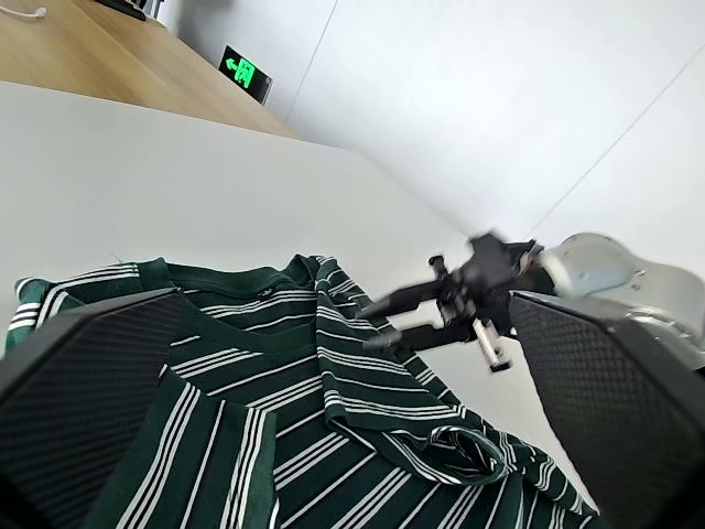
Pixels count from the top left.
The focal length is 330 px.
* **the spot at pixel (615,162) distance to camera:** 685 millimeters
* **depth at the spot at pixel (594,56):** 675 millimeters
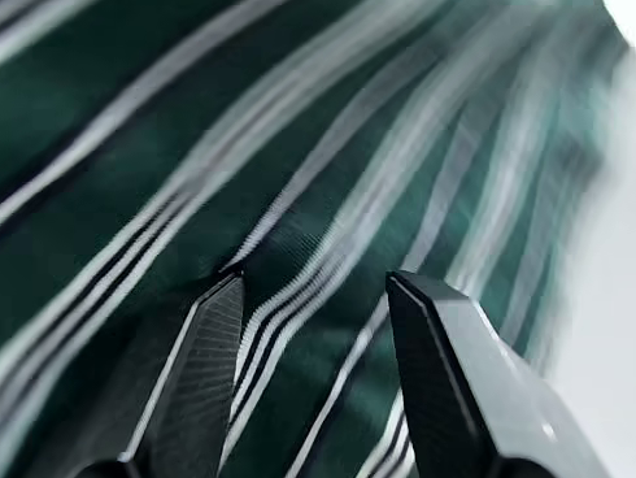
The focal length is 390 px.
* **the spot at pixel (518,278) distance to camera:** 143 millimeters
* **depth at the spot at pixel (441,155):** 132 millimeters
